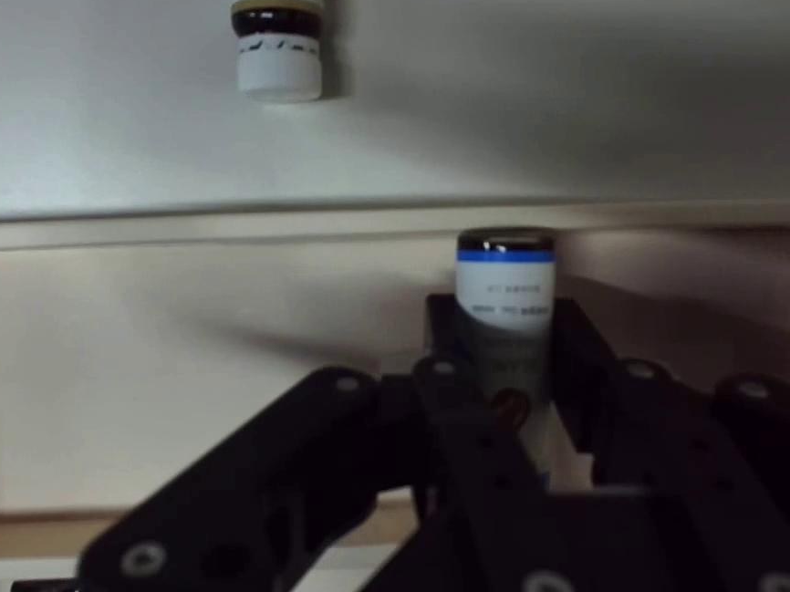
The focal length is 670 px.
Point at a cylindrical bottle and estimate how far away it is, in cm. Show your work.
Pixel: (290, 2)
Edges: (232, 19), (321, 19)
Apparent size = 321 - 232 = 89 px
True size ≈ 2.2 cm
Distance from the camera = focal length · true size / apparent size = 670 · 2.2 / 89 = 16.6 cm
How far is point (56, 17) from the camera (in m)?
0.179
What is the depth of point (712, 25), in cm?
18.3
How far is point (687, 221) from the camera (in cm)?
17.3
